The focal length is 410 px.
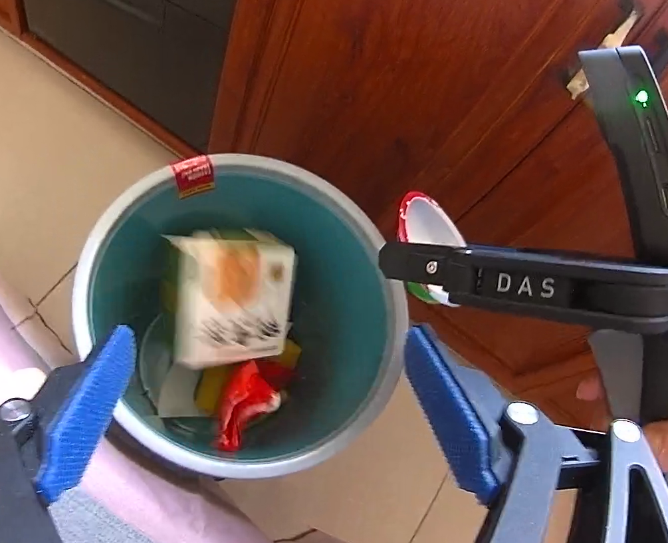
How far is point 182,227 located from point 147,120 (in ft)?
1.53

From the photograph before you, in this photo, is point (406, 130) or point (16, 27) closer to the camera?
point (406, 130)

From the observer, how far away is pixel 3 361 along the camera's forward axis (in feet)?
0.49

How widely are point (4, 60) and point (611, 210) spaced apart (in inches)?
50.35

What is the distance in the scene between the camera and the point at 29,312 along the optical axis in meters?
0.31

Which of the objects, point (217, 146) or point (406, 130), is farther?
point (217, 146)

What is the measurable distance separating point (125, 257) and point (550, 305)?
0.932 feet

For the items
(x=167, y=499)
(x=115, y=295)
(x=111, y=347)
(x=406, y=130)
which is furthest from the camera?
(x=406, y=130)

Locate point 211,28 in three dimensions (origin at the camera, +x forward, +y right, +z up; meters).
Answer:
(0.443, -0.150, 0.312)

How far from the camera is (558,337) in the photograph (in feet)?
1.91

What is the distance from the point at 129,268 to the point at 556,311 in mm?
302

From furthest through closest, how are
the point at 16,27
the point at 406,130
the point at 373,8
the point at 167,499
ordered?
the point at 16,27, the point at 406,130, the point at 373,8, the point at 167,499

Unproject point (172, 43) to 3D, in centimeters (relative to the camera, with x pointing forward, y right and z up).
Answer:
(49.1, -22.7, 32.9)

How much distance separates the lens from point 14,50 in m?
0.70

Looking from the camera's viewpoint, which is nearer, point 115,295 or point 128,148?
point 115,295

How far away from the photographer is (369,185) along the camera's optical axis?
0.54 meters

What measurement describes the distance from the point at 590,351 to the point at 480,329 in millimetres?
201

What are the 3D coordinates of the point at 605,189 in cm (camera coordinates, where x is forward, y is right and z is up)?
(36.7, 30.0, 7.5)

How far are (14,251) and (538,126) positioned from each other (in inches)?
32.18

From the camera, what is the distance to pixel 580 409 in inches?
26.65

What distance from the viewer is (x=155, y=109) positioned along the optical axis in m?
0.64

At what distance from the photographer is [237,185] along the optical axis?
321 millimetres

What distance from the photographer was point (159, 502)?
6.19 inches
